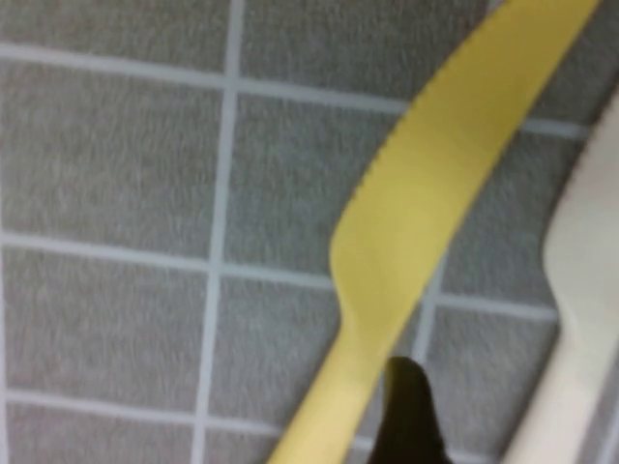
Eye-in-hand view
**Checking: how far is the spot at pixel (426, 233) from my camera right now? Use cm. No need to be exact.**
That's 13cm.

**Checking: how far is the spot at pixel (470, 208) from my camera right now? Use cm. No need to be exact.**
That's 13cm.

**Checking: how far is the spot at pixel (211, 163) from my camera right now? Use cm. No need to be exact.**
That's 13cm.

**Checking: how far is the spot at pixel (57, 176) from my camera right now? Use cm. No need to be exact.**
That's 13cm.

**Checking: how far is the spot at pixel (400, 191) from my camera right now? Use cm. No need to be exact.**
That's 13cm.

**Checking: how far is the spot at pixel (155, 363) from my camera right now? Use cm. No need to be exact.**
That's 15cm.

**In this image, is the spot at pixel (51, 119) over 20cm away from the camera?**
No

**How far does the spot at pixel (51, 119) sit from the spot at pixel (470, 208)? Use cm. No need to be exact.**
Best guess: 9cm.

